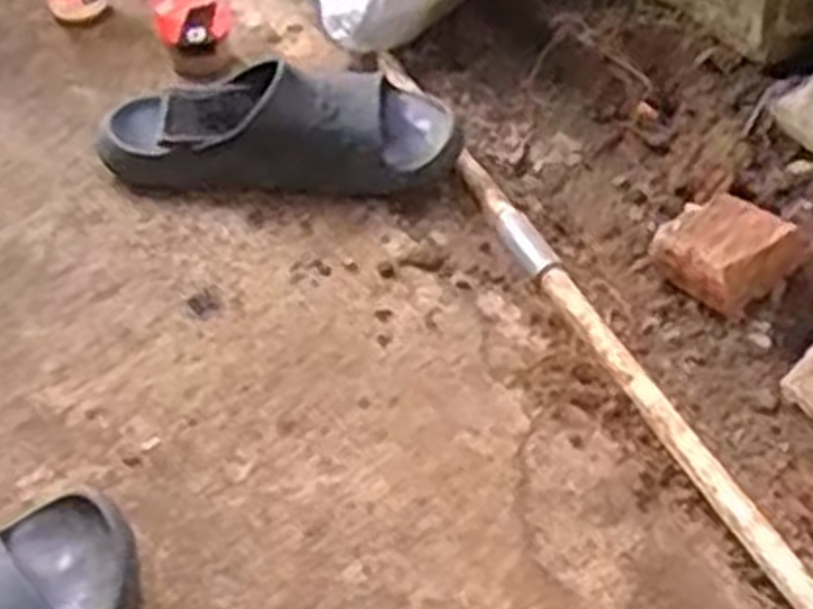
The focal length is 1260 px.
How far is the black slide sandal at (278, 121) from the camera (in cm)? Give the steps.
Edge pixels: (99, 128), (462, 137)
Real size ~ 30.6 cm
Size in the image = sqrt((462 - 99)**2 + (137 - 128)**2) = 363 px
Distance = focal length * real size / size in the image = 1260 * 30.6 / 363 = 106.2 cm
